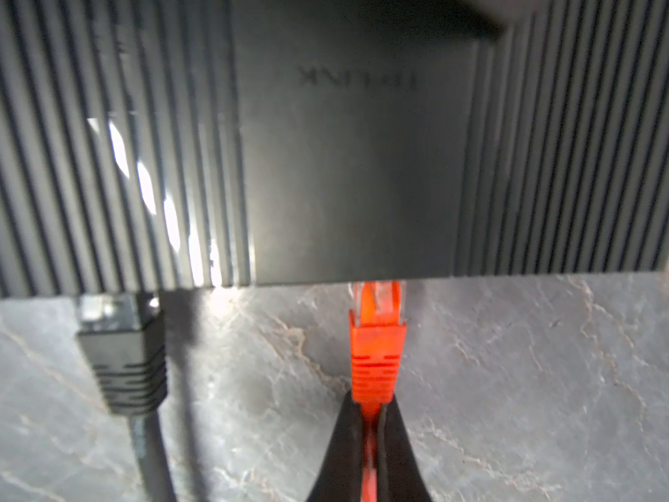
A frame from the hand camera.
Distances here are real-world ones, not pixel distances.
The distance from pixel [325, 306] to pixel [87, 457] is 0.083 meters.
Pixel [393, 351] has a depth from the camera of 0.070 meters.
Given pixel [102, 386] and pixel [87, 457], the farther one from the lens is pixel [87, 457].
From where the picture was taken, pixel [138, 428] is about 0.078 meters away.
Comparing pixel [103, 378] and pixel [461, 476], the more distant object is pixel [461, 476].
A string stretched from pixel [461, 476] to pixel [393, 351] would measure 0.080 meters.
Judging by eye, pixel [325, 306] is 0.087 meters from the camera.
